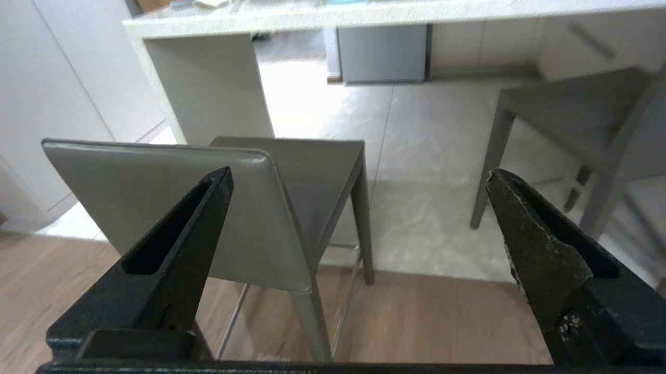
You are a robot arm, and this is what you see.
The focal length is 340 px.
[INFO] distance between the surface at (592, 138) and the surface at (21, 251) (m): 2.13
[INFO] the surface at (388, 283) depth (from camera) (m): 1.13
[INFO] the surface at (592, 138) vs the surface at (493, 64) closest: surface at (592, 138)
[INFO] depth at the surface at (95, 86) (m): 1.80
